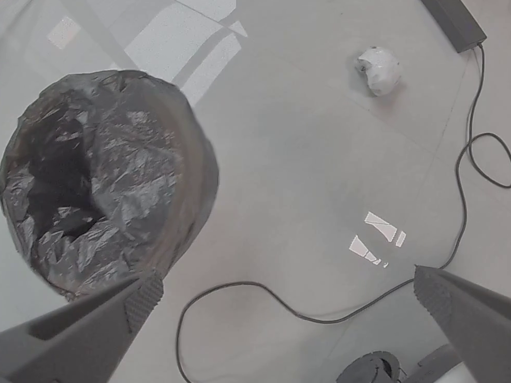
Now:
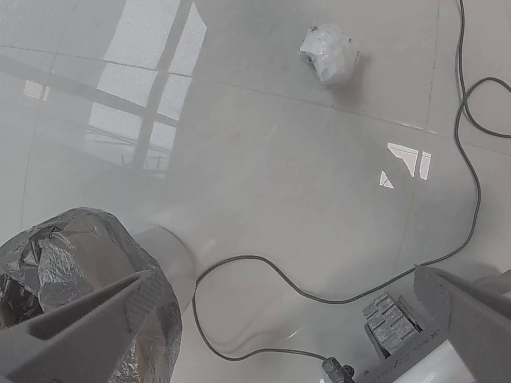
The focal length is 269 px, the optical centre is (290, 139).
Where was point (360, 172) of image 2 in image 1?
[376, 169]
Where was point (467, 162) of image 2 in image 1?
[461, 192]
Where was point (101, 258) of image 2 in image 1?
[179, 114]
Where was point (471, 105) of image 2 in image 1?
[474, 149]
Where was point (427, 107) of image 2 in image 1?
[440, 138]
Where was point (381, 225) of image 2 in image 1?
[382, 219]
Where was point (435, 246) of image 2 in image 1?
[422, 255]
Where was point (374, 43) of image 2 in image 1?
[411, 77]
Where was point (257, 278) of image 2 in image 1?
[260, 232]
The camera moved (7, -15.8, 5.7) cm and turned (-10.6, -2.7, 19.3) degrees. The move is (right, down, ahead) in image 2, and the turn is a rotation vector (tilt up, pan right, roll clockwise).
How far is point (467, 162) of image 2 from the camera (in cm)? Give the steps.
In image 1: (461, 192)
Lens distortion: too large to triangulate
Depth ≈ 45.5 cm
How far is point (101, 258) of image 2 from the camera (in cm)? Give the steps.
In image 1: (179, 114)
Lens distortion: too large to triangulate
Depth ≈ 22.0 cm
